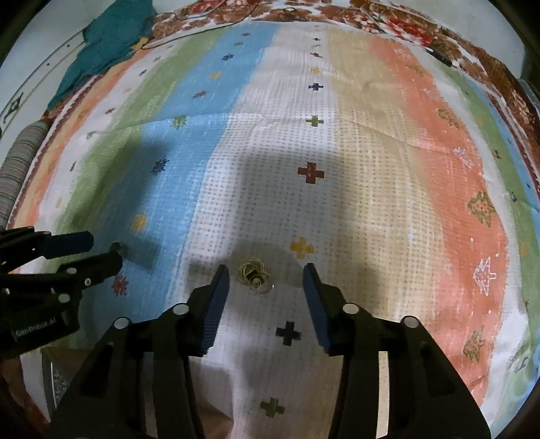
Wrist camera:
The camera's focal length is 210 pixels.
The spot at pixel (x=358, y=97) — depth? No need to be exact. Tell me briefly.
Close to 0.19m.
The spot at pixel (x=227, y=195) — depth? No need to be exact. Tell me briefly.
Close to 0.15m.
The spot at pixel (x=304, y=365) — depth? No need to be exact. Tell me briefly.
Close to 0.11m.
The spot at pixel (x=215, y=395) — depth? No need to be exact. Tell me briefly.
Close to 0.10m.
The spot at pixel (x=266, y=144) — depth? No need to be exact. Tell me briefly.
Close to 0.17m.
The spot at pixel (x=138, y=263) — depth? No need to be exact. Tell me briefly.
Close to 0.14m.
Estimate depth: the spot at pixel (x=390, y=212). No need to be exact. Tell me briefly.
I'd estimate 0.14m.
